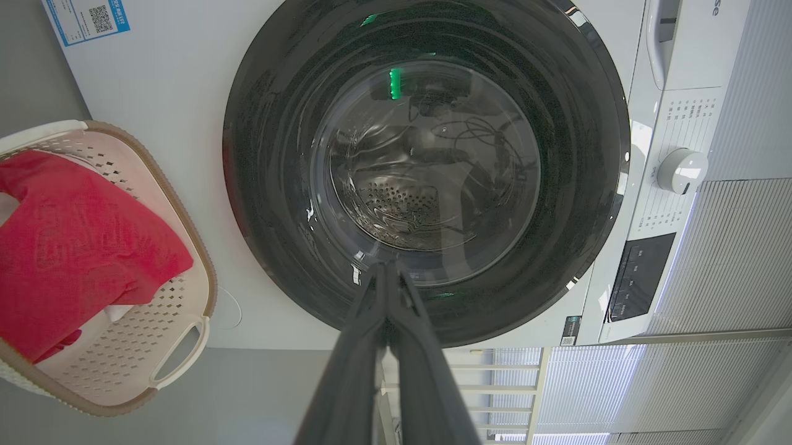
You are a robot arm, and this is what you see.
Operator: Determine if the white knob sits right or left of the basket at pixel 97,376 in the picture.
Robot: right
Operator: Considering only width, is the white knob too wide to pass between fingers opened to 2.9 centimeters? Reply YES or NO.
Robot: YES
Operator: With respect to the image's vertical axis, is the basket at pixel 97,376 displaced down or up from the white knob?
Robot: down
